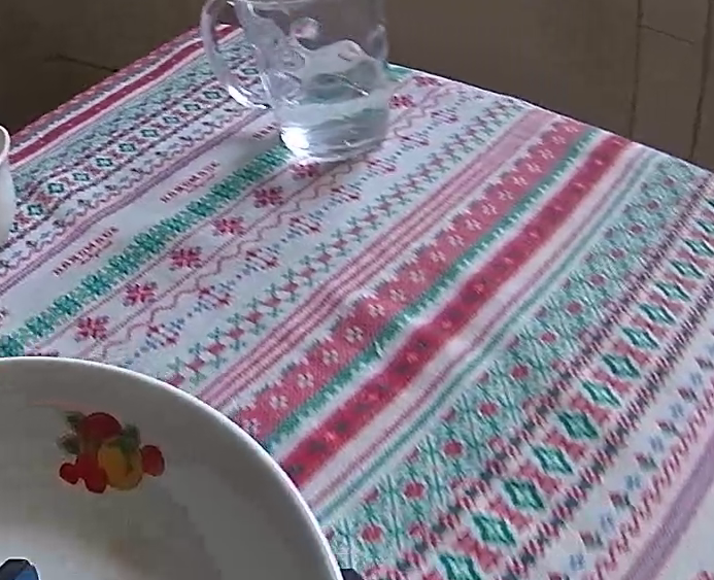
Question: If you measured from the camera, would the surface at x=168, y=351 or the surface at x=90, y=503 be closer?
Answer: The surface at x=90, y=503

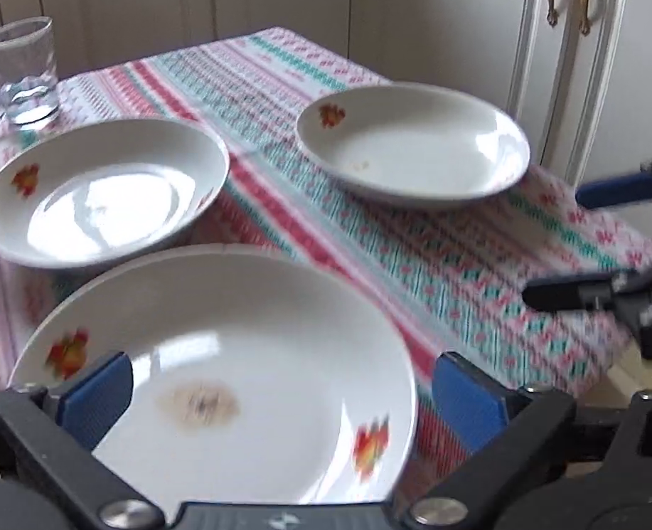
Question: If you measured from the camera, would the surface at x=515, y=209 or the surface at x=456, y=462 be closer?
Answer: The surface at x=456, y=462

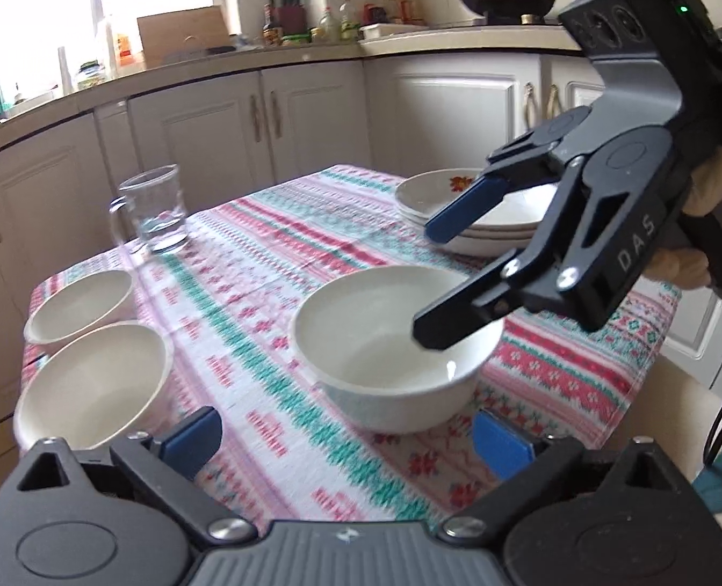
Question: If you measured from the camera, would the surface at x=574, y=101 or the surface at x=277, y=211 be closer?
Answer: The surface at x=277, y=211

